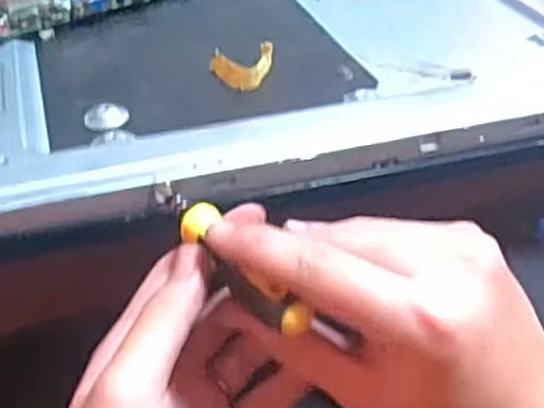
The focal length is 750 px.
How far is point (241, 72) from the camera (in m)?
0.424
